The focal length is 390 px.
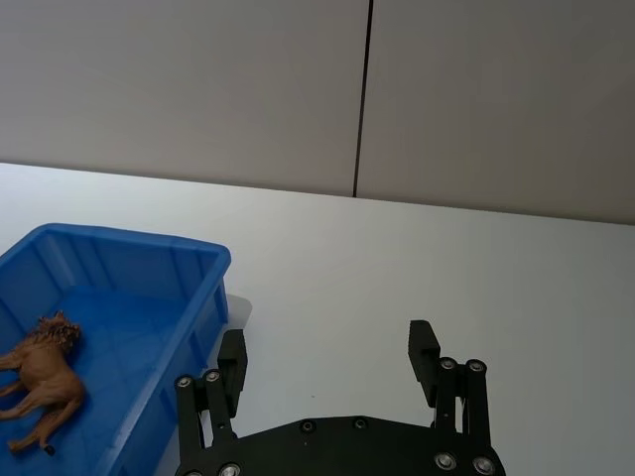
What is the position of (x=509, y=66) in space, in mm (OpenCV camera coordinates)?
(200, -177, 400)

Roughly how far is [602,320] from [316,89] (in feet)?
1.226

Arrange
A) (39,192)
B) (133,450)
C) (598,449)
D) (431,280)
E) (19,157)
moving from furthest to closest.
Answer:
1. (19,157)
2. (39,192)
3. (431,280)
4. (598,449)
5. (133,450)

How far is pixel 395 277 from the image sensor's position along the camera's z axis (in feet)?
1.318

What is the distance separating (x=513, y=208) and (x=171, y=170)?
1.502 ft

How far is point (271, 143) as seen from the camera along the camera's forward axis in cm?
49.4

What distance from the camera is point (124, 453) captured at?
20.1 cm

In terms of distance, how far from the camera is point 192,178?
0.542m

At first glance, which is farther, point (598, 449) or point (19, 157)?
point (19, 157)

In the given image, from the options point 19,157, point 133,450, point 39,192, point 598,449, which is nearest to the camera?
point 133,450

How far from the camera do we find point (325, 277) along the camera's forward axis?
1.312ft

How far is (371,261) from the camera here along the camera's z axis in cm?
42.0

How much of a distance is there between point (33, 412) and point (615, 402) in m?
0.436

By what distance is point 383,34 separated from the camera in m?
0.401

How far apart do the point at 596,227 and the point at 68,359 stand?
1.888 feet

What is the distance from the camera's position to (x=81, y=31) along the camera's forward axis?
44.5 centimetres

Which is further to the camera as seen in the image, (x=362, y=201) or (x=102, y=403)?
(x=362, y=201)

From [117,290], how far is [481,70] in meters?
0.428

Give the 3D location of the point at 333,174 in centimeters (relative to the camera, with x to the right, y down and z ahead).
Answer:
(2.3, -8.4, 50.7)

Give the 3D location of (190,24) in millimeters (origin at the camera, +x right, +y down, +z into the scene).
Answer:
(-137, -235, 424)

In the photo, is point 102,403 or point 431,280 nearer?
point 102,403

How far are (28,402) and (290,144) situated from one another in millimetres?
363

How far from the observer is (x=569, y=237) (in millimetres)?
455
